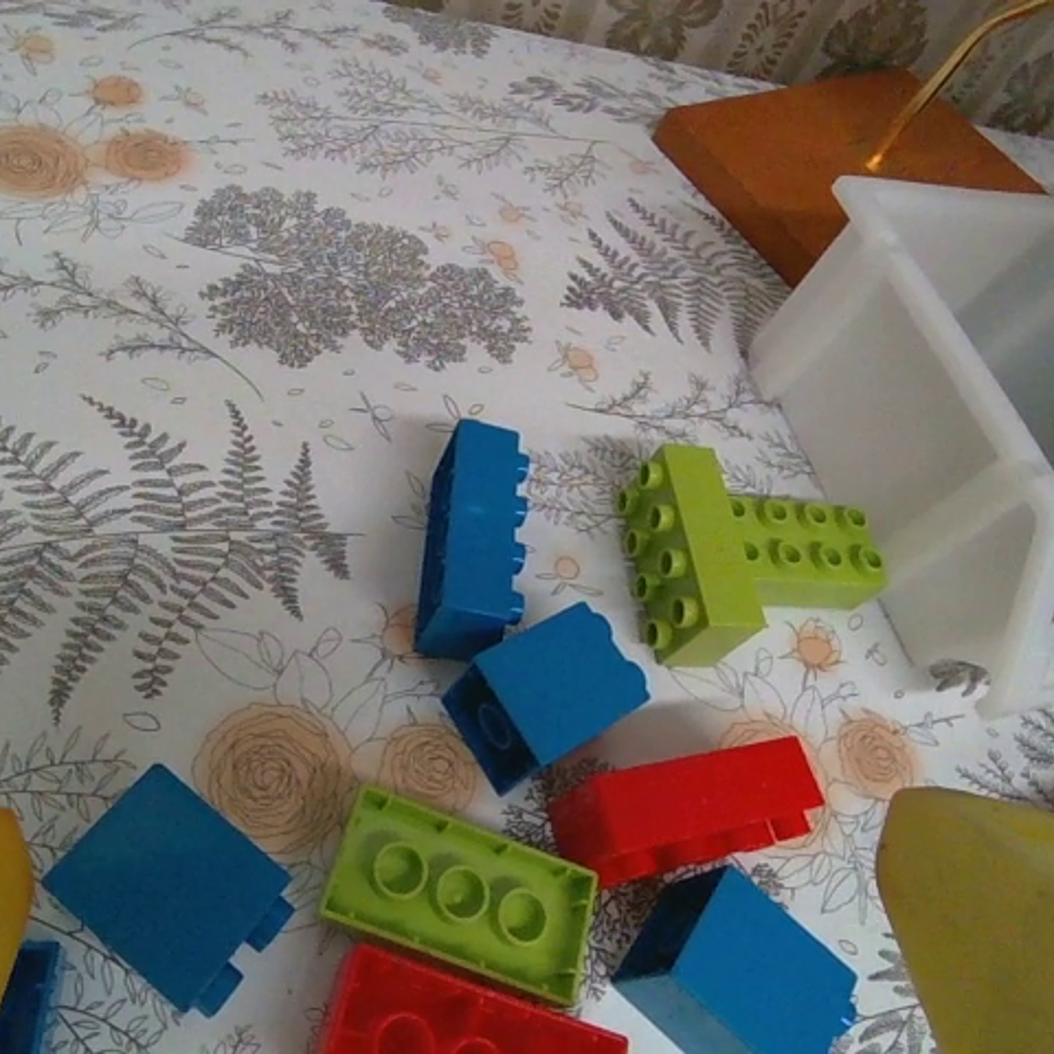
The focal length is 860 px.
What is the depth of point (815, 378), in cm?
32.6
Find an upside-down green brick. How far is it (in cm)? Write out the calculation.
Location: (457, 890)
Endpoints: (338, 848), (587, 942)
Size in pixels = sqrt((587 - 338)^2 + (942 - 848)^2) = 266 px
Physical size: about 6.4 cm
Distance = focal length * physical size / size in pixels = 860 * 6.4 / 266 = 20.7 cm
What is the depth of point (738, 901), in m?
0.201
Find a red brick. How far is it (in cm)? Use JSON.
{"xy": [686, 806], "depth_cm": 21.0}
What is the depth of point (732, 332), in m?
0.363
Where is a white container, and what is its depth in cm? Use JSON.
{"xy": [956, 418], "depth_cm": 27.0}
